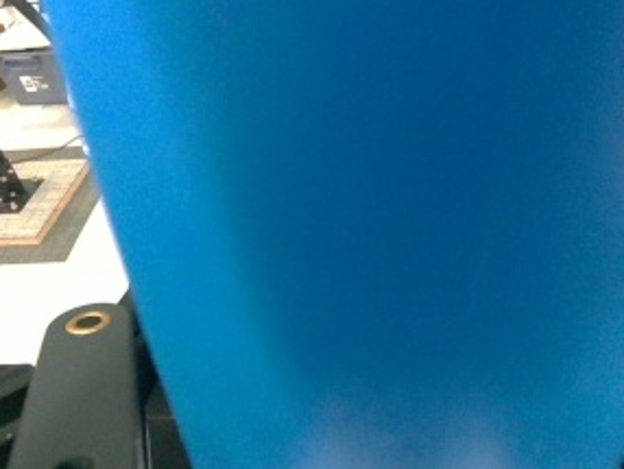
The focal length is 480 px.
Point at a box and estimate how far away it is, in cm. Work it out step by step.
Location: (20, 53)
Opposite edges: (7, 34), (55, 104)
Size in the image = √((55 - 7)² + (104 - 34)²) = 85 px
Actual size ≈ 44.5 cm
Distance = focal length · actual size / size in the image = 480 · 44.5 / 85 = 251.3 cm
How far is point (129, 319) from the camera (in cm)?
8.5
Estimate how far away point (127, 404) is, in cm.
6.8
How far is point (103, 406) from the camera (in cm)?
6.7
